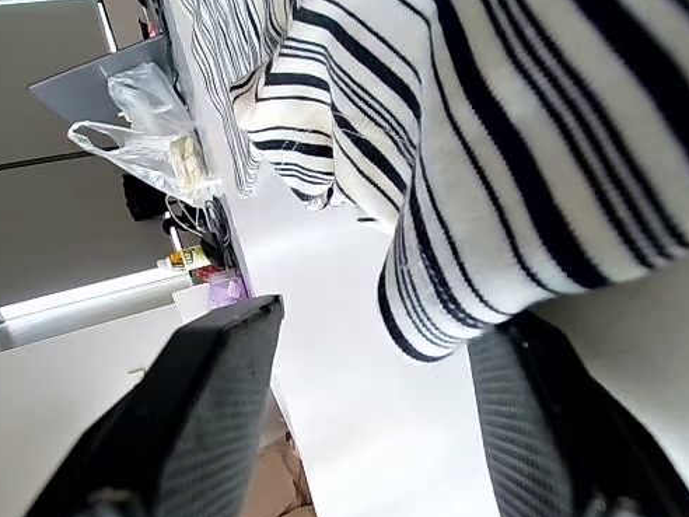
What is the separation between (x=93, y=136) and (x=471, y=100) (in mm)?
920

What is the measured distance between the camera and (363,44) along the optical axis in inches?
3.54

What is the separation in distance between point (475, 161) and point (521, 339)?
2.9 cm

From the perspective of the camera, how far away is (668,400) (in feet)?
0.216

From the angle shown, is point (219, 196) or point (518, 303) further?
point (219, 196)

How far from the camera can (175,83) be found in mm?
897

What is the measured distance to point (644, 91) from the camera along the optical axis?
0.049 metres

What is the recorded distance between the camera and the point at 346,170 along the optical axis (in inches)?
4.62

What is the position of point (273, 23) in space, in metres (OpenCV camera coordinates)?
(-0.025, -0.085, 0.164)

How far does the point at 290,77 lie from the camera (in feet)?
0.390

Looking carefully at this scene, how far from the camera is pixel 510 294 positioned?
6.1 centimetres

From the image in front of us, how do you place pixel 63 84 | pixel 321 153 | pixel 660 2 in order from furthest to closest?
pixel 63 84
pixel 321 153
pixel 660 2

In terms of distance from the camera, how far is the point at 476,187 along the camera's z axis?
0.201 ft

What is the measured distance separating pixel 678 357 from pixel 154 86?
0.972 meters

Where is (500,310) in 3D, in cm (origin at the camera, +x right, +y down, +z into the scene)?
(2.4, 0.8, 6.3)

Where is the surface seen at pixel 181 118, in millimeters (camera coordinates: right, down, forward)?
(-313, -269, 879)

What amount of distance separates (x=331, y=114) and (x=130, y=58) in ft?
2.872

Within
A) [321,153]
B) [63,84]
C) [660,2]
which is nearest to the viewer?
[660,2]

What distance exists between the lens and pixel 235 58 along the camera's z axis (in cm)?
24.2

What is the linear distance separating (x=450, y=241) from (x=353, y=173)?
0.055 metres

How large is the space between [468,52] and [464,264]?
0.031 m

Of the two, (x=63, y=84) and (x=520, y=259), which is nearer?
(x=520, y=259)
